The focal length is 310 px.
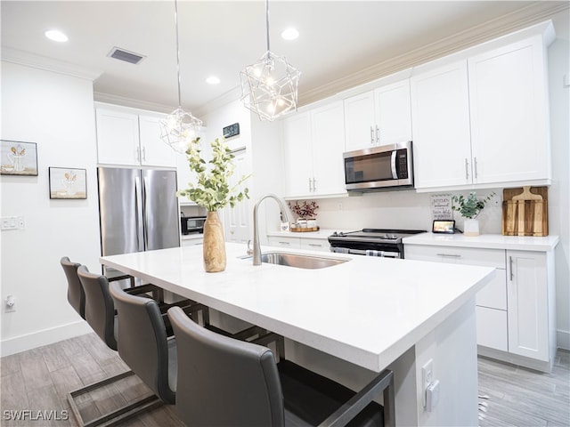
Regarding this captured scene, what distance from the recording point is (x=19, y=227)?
113 inches

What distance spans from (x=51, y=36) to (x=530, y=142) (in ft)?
12.9

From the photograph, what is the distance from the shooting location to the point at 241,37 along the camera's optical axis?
9.11 ft

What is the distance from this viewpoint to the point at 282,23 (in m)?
2.57

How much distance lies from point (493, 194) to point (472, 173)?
0.33 m

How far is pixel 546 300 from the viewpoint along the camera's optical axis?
6.72 feet

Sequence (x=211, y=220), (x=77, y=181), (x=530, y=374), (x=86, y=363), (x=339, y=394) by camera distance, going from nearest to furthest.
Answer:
(x=339, y=394) < (x=211, y=220) < (x=530, y=374) < (x=86, y=363) < (x=77, y=181)

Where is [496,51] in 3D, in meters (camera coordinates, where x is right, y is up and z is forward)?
(1.64, 1.26, 2.40)

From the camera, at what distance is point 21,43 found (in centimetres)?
270

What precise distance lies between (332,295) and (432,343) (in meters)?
0.36

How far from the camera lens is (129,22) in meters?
2.47

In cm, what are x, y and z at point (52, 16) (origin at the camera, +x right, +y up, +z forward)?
(-177, 150, 235)

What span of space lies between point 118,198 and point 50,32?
5.26 ft

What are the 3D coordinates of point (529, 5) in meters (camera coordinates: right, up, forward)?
(1.90, 1.62, 2.41)

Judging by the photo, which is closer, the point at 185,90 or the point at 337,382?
the point at 337,382

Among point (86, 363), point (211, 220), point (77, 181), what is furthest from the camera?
point (77, 181)

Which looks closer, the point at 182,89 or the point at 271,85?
the point at 271,85

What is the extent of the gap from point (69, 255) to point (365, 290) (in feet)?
10.5

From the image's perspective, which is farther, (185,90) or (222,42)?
(185,90)

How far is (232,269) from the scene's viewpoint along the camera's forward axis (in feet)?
5.58

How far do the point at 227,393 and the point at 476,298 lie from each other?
7.43 ft

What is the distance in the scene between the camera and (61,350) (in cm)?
285

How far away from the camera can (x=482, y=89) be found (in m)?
2.49
